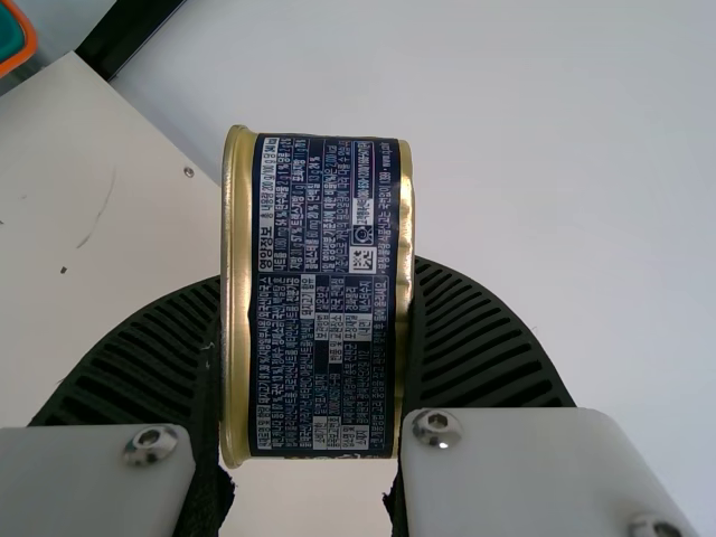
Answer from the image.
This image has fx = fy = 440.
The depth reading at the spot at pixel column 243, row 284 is 10.4 centimetres.
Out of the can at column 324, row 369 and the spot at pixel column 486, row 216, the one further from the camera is the spot at pixel column 486, row 216.
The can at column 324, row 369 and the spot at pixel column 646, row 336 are 77.4 centimetres apart.
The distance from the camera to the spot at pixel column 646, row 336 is 70.8 centimetres.
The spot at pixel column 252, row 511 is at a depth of 45.9 centimetres.
